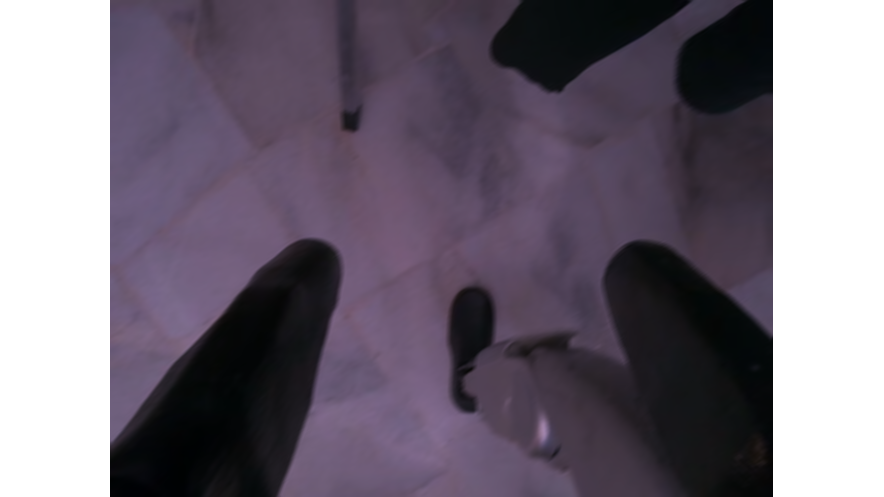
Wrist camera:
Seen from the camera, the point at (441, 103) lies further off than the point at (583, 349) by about 12.7 in.
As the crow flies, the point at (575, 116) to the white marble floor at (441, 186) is 9.1 in.
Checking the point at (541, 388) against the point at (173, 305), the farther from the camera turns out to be the point at (173, 305).
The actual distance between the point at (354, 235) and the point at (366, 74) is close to 9.4 in.
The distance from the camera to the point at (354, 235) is 24.8 in.
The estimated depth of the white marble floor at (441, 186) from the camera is 24.8 in.
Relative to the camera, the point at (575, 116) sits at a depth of 24.8 in.
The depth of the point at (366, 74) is 24.0 in.
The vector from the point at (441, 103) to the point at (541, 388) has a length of 18.2 in.
